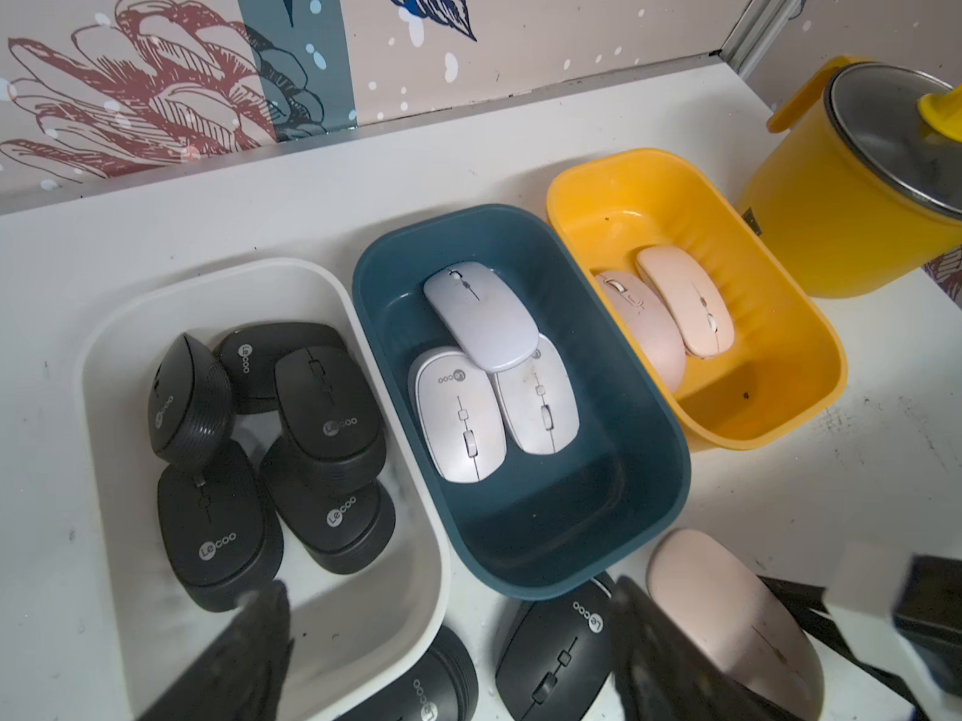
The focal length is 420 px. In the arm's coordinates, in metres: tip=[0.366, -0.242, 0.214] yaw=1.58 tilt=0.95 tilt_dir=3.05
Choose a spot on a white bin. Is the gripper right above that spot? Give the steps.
White bin: pixel (366, 619)
Where the gripper would land: (407, 590)
Error right in the picture ≈ -0.025 m
Error up in the picture ≈ -0.015 m
Picture right, in the arm's axes = (cos(yaw), sin(yaw)) = (cos(1.58), sin(1.58)) = (-0.009, 1.000)
Picture up, in the arm's axes = (-sin(yaw), cos(yaw)) = (-1.000, -0.009)
Move = error right × picture right + error up × picture up = -0.025 × (-0.009, 1.000) + (-0.015) × (-1.000, -0.009) = (0.015, -0.025) m
New position = tip + move = (0.366, -0.242) + (0.015, -0.025) = (0.381, -0.267) m
Length of the move = √(0.015² + (-0.025)²) = 0.029 m
Lined up (within 0.02 m)? 0.029 ≥ 0.02, so no
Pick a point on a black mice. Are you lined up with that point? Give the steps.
Black mice: pixel (555, 663)
Where the gripper would land: (407, 590)
Error right in the picture ≈ 0.087 m
Error up in the picture ≈ -0.036 m
Picture right, in the arm's axes = (cos(yaw), sin(yaw)) = (cos(1.58), sin(1.58)) = (-0.009, 1.000)
Picture up, in the arm's axes = (-sin(yaw), cos(yaw)) = (-1.000, -0.009)
Move = error right × picture right + error up × picture up = 0.087 × (-0.009, 1.000) + (-0.036) × (-1.000, -0.009) = (0.035, 0.087) m
New position = tip + move = (0.366, -0.242) + (0.035, 0.087) = (0.401, -0.155) m
Length of the move = √(0.035² + 0.087²) = 0.094 m
Lined up (within 0.02 m)? 0.094 ≥ 0.02, so no
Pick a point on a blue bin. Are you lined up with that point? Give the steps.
Blue bin: pixel (563, 511)
Where the gripper would land: (407, 590)
Error right in the picture ≈ 0.110 m
Error up in the picture ≈ 0.047 m
Picture right, in the arm's axes = (cos(yaw), sin(yaw)) = (cos(1.58), sin(1.58)) = (-0.009, 1.000)
Picture up, in the arm's axes = (-sin(yaw), cos(yaw)) = (-1.000, -0.009)
Move = error right × picture right + error up × picture up = 0.110 × (-0.009, 1.000) + 0.047 × (-1.000, -0.009) = (-0.048, 0.110) m
New position = tip + move = (0.366, -0.242) + (-0.048, 0.110) = (0.318, -0.132) m
Length of the move = √((-0.048)² + 0.110²) = 0.120 m
Lined up (within 0.02 m)? 0.120 ≥ 0.02, so no
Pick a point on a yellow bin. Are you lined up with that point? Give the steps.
Yellow bin: pixel (637, 198)
Where the gripper would land: (407, 590)
Error right in the picture ≈ 0.214 m
Error up in the picture ≈ 0.323 m
Picture right, in the arm's axes = (cos(yaw), sin(yaw)) = (cos(1.58), sin(1.58)) = (-0.009, 1.000)
Picture up, in the arm's axes = (-sin(yaw), cos(yaw)) = (-1.000, -0.009)
Move = error right × picture right + error up × picture up = 0.214 × (-0.009, 1.000) + 0.323 × (-1.000, -0.009) = (-0.325, 0.211) m
New position = tip + move = (0.366, -0.242) + (-0.325, 0.211) = (0.041, -0.031) m
Length of the move = √((-0.325)² + 0.211²) = 0.387 m
Lined up (within 0.02 m)? 0.387 ≥ 0.02, so no
